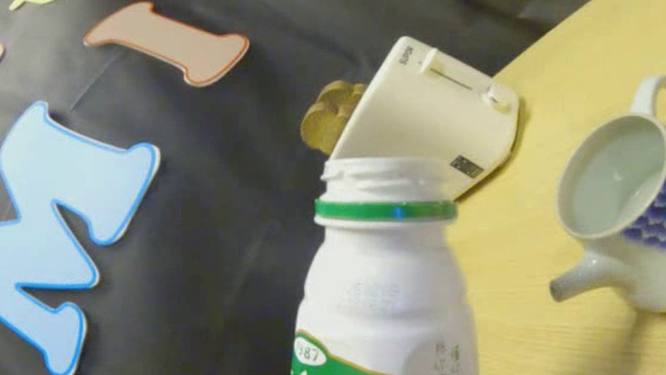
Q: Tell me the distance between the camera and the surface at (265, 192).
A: 53.5 cm.
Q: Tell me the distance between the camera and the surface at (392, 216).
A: 8.7 cm.
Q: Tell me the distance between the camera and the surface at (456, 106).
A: 36.4 cm.
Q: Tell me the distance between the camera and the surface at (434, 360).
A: 8.1 cm.
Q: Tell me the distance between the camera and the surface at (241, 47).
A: 61.9 cm.
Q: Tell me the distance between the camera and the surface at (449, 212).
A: 9.3 cm.
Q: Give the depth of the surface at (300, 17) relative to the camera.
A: 65.4 cm.
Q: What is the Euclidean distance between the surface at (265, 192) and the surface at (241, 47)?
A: 30.7 cm.
